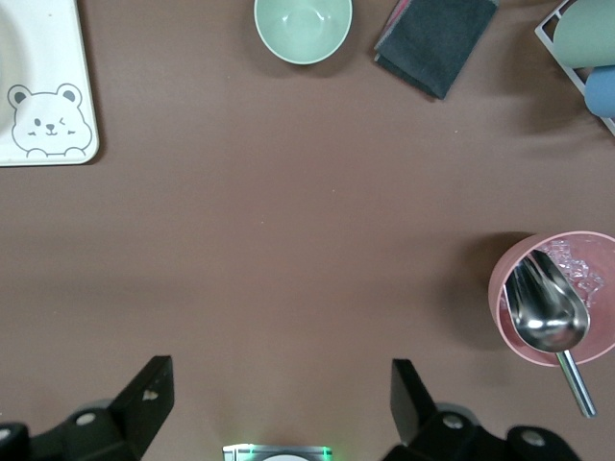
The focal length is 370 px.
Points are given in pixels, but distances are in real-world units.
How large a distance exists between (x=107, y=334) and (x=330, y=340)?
368mm

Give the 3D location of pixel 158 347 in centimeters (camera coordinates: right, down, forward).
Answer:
(-25.2, 19.2, 61.5)

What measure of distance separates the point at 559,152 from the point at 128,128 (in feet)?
2.073

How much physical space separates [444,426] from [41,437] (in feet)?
0.378

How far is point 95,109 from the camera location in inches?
20.92

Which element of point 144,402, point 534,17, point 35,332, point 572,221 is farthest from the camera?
point 35,332

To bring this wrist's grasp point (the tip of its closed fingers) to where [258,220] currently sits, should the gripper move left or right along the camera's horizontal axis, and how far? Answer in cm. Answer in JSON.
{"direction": "left", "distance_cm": 6.8}

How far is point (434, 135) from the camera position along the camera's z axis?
21.15 inches

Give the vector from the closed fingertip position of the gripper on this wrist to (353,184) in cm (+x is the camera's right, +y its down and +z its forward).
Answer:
(7.5, -13.0, 39.0)

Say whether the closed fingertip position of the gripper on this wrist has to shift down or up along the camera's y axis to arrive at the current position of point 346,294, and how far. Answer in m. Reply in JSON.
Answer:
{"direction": "down", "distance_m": 0.040}

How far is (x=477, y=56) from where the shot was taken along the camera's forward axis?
51.2cm

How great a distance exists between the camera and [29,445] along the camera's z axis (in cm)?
10.2

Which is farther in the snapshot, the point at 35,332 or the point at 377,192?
the point at 35,332

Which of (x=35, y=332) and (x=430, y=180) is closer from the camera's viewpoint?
(x=430, y=180)

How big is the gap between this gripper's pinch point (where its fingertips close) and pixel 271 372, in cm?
49.7

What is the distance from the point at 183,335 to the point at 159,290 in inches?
3.35

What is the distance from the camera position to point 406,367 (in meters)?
0.137

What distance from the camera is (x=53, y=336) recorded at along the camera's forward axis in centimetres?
60.9

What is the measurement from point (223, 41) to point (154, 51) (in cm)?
9.8

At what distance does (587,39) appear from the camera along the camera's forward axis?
430 millimetres

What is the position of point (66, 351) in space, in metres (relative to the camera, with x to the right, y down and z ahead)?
(-0.406, 0.199, 0.615)

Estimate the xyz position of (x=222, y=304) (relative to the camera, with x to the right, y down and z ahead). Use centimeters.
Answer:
(-14.1, 11.7, 59.8)

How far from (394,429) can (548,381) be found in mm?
274

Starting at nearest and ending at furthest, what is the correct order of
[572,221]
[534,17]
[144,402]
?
1. [144,402]
2. [534,17]
3. [572,221]

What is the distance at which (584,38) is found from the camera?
432 mm

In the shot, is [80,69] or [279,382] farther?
[279,382]

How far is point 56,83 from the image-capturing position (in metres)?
0.520
